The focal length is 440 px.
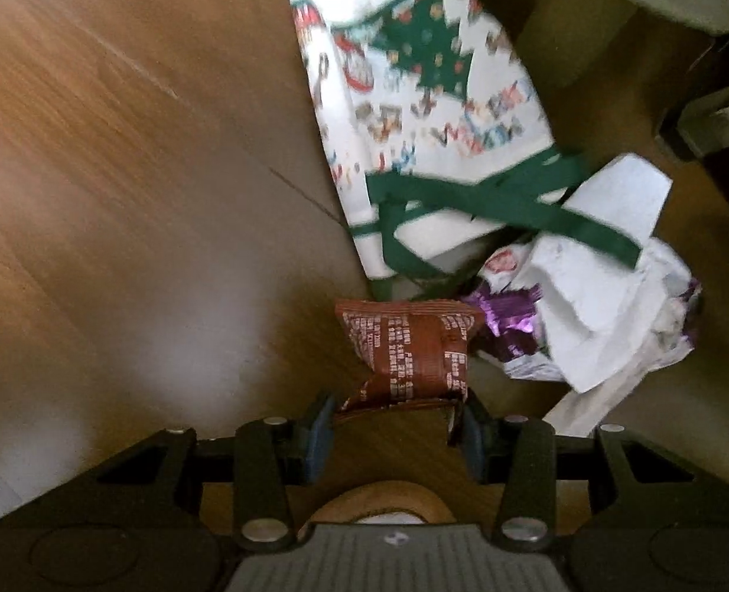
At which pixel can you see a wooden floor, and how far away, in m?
(75, 150), 0.214 m

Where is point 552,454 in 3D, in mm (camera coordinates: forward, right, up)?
(80, 38, -32)

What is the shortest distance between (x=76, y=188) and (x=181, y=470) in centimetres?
21.5

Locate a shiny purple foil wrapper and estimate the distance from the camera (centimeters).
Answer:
(510, 323), 21.9 centimeters

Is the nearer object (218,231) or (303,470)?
(303,470)

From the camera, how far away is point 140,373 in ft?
0.731

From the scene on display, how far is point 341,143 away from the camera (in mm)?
225

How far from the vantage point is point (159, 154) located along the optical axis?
221 millimetres

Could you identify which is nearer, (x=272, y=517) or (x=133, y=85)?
(x=272, y=517)

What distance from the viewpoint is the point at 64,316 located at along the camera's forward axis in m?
0.216

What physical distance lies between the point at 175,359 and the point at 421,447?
0.147 metres

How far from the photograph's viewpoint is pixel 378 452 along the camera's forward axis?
0.794 ft

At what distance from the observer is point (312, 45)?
21.6 centimetres

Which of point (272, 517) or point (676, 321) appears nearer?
point (272, 517)

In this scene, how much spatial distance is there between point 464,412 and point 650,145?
0.277 m

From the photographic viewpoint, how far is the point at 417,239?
23.4 cm

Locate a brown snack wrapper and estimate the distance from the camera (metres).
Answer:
(408, 343), 0.136 metres

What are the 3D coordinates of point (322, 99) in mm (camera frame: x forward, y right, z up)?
(221, -23, 105)

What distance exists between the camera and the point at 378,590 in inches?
1.81

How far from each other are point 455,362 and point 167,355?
165 millimetres
